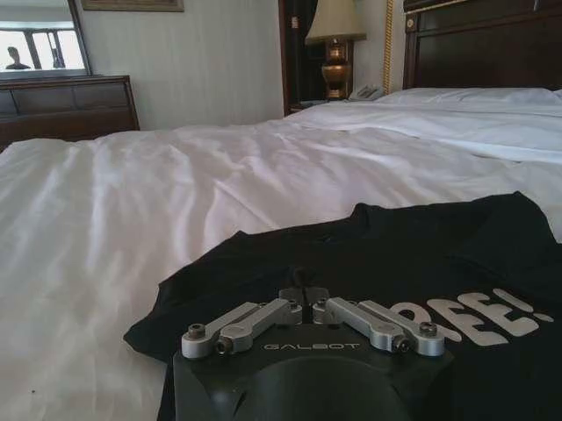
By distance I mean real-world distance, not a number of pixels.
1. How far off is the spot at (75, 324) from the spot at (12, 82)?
The spot at (12, 82) and the spot at (75, 324) are 270.9cm apart.
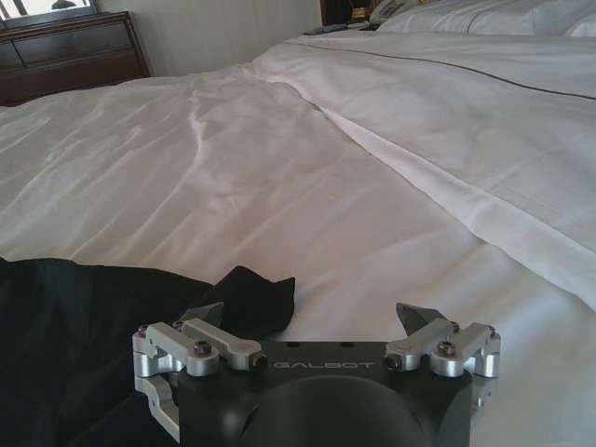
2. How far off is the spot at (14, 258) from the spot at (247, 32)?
The spot at (247, 32) and the spot at (14, 258) are 320.6cm apart.
